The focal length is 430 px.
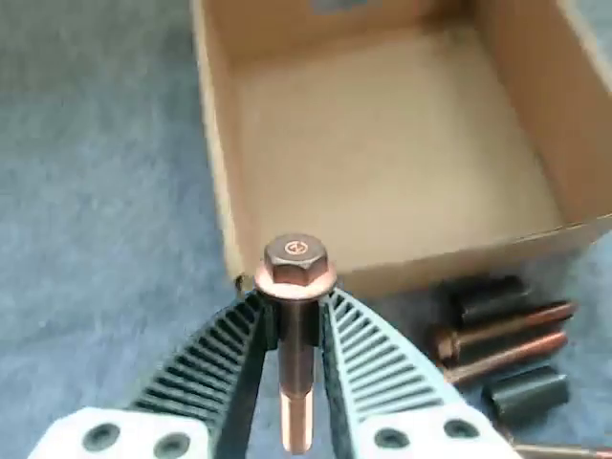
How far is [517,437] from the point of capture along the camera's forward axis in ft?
0.66

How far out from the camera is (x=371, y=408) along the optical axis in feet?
0.27

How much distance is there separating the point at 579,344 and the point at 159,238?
0.24 metres

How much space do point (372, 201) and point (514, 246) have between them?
0.09 meters

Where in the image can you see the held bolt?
(294, 382)

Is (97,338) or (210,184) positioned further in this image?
(210,184)

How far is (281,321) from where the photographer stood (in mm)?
114

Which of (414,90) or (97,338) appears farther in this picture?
(414,90)

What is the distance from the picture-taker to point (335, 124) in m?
0.29

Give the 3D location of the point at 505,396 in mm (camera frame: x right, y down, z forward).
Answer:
(96, 81, 209)

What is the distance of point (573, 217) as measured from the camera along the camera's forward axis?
0.24m

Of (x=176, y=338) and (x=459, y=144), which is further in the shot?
(x=459, y=144)

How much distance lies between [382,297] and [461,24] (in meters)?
0.21

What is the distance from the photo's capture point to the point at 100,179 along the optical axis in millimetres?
283

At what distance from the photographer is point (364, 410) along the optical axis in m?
0.08

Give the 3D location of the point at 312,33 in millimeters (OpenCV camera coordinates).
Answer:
(4, -136, 301)

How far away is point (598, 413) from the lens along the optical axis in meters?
0.20

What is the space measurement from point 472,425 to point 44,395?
0.23 metres
